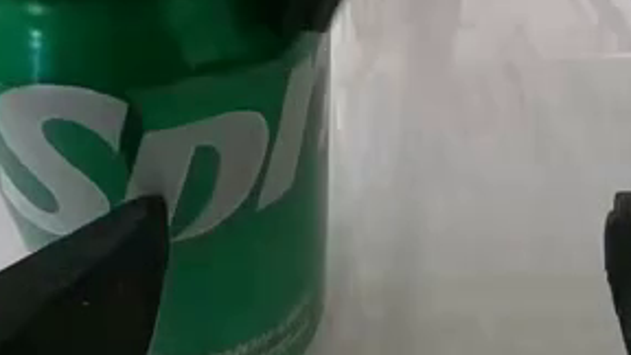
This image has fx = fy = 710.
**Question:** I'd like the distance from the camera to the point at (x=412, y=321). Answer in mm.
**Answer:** It's roughly 195 mm from the lens.

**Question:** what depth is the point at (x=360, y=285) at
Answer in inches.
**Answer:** Somewhere near 7.9 in.

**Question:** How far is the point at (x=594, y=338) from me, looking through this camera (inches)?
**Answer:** It's 7.5 in away.

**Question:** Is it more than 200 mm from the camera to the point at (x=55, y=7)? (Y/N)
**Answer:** N

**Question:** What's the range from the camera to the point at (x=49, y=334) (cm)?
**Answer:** About 7.4 cm from the camera.

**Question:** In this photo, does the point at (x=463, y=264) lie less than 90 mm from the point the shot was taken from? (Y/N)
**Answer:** N

